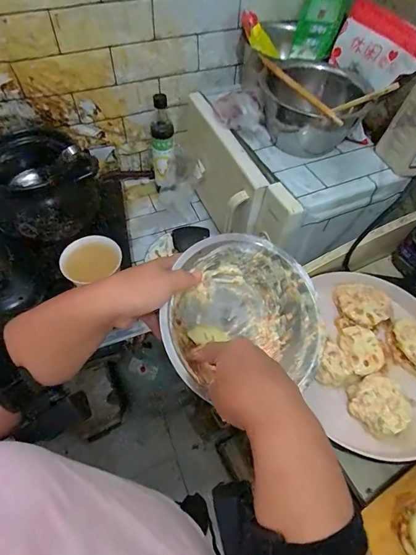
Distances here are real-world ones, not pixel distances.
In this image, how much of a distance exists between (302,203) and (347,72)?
0.294 metres

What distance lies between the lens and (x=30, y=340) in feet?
1.084

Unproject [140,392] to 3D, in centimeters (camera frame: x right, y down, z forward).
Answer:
(-18.3, 31.1, 95.0)

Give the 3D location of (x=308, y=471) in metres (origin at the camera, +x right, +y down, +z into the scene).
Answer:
(0.075, 0.145, 0.261)

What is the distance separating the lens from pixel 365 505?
1.449 ft

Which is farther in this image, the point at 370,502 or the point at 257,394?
the point at 370,502

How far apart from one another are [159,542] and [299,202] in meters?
0.520

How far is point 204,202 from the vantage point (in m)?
0.969

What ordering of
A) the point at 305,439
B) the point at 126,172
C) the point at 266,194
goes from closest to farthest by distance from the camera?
the point at 305,439
the point at 266,194
the point at 126,172

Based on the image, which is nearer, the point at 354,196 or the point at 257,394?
the point at 257,394

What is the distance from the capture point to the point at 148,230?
2.945 ft

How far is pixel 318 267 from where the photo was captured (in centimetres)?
56.3

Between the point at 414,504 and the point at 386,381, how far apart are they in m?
0.142

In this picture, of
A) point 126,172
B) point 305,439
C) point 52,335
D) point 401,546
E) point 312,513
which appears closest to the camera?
point 312,513

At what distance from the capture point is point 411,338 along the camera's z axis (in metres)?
0.513

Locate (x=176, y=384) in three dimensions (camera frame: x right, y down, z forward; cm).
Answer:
(-8.7, 29.2, 95.5)

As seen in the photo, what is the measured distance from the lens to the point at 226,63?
830 millimetres

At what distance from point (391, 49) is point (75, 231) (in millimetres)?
671

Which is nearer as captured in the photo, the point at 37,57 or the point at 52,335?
the point at 52,335

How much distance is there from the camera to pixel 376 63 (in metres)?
0.653

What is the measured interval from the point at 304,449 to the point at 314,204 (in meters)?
0.452

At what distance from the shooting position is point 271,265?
1.542ft

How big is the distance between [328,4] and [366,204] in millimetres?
451
